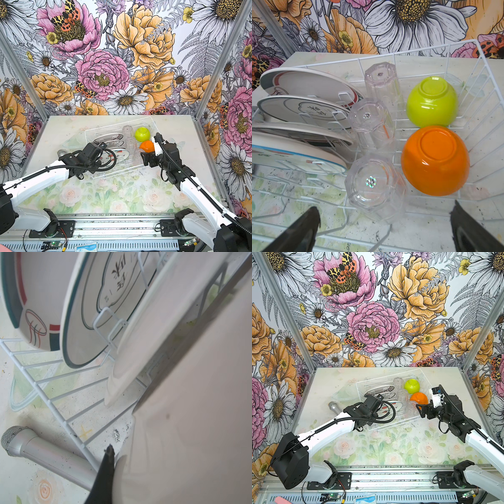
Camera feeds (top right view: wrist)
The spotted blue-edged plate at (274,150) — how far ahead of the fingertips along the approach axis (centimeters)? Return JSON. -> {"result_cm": 6.0}
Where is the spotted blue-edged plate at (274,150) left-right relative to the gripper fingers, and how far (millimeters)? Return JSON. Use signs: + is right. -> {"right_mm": -110}
